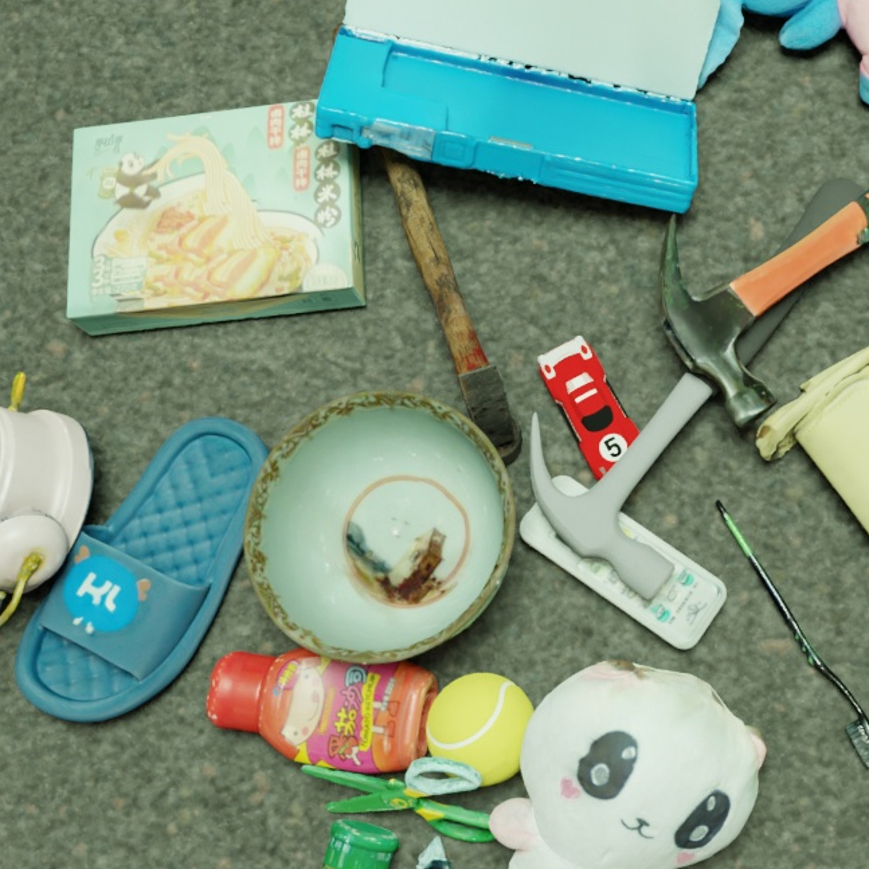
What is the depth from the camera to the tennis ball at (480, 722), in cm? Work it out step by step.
Opposite edges: (480, 672), (481, 785)
Physical size across the view ≈ 6.7 cm
Size in the image = √((481 - 480)² + (785 - 672)²) = 113 px
Focal length ≈ 1230 px
Depth = focal length × physical size / size in the image = 1230 × 6.7 / 113 = 72.9 cm
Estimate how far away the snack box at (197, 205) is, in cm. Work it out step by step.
Opposite edges: (69, 218), (361, 218)
Physical size across the view ≈ 19.9 cm
Size in the image = 361 - 69 = 292 px
Depth = focal length × physical size / size in the image = 1230 × 19.9 / 292 = 83.8 cm
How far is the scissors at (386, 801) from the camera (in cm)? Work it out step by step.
Opposite edges: (310, 775), (489, 816)
Physical size across the view ≈ 10.7 cm
Size in the image = √((489 - 310)² + (816 - 775)²) = 184 px
Depth = focal length × physical size / size in the image = 1230 × 10.7 / 184 = 71.5 cm
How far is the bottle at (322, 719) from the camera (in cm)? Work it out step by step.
Opposite edges: (208, 695), (425, 723)
Physical size across the view ≈ 13.4 cm
Size in the image = √((425 - 208)² + (723 - 695)²) = 219 px
Depth = focal length × physical size / size in the image = 1230 × 13.4 / 219 = 75.3 cm
